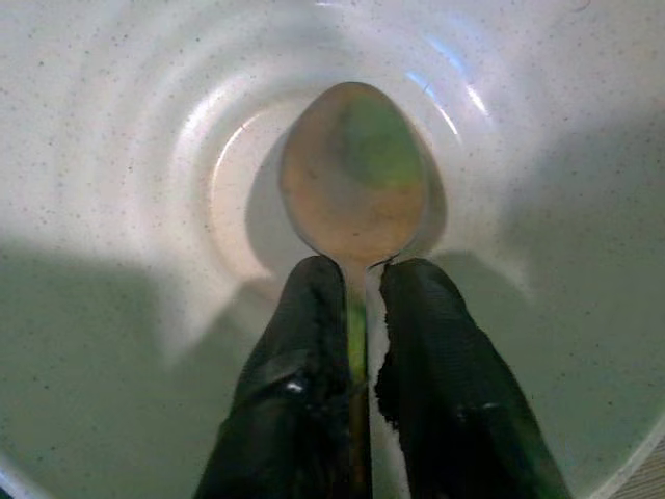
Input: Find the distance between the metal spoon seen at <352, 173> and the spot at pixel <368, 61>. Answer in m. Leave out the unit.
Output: 0.036
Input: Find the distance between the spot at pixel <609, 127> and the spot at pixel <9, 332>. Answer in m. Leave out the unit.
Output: 0.152
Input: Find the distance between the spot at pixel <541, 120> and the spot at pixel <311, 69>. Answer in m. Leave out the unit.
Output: 0.067
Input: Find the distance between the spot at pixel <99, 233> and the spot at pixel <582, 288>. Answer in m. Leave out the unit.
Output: 0.128
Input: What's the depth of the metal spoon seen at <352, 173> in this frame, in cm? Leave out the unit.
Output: 11.7
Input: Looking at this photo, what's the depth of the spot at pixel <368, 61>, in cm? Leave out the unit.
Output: 12.5
